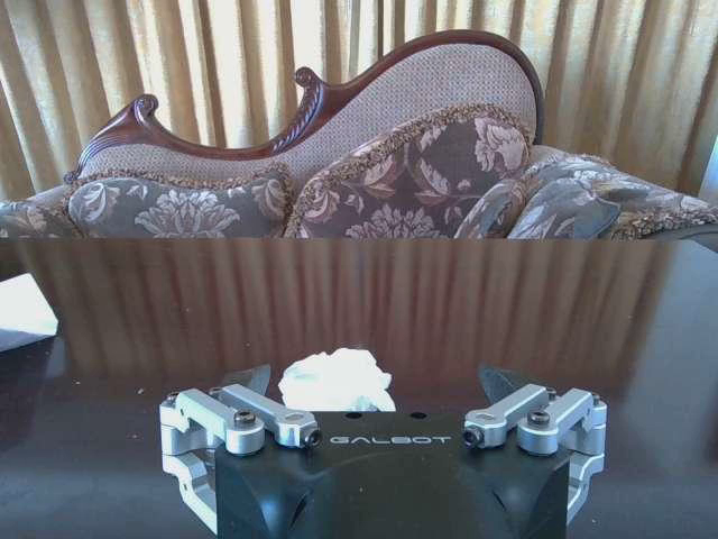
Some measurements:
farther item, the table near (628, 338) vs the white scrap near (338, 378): the table
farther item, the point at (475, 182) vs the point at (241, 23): the point at (241, 23)
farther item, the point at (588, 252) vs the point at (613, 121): the point at (613, 121)
